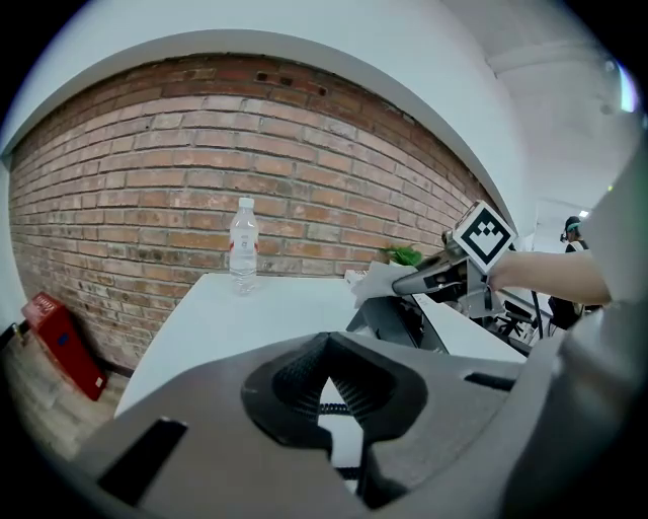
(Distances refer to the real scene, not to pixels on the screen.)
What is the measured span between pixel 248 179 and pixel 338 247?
356 millimetres

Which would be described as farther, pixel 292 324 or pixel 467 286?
pixel 292 324

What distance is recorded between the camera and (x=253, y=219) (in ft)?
1.034

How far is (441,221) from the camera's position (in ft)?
2.249

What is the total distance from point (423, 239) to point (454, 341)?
0.513 metres

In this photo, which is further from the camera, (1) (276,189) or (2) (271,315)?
(1) (276,189)

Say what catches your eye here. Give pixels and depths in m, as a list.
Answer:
- phone (401, 315): 0.230 m
- cloth (375, 285): 0.275 m

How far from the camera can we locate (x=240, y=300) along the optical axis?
327 mm

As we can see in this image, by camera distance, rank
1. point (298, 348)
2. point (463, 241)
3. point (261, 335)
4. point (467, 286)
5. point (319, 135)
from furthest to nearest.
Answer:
point (319, 135) → point (261, 335) → point (467, 286) → point (463, 241) → point (298, 348)

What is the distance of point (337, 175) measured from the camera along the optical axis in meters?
0.454

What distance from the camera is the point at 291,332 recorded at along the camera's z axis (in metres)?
0.270

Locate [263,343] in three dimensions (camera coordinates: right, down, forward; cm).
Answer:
(-10.5, 14.5, 23.2)

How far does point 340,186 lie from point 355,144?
0.519 feet

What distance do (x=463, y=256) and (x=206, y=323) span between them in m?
0.428

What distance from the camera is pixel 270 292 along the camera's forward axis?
392mm

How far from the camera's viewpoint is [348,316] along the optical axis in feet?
1.160

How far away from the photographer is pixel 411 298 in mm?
273

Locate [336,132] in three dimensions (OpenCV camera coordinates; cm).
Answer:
(3.6, -40.3, 40.6)
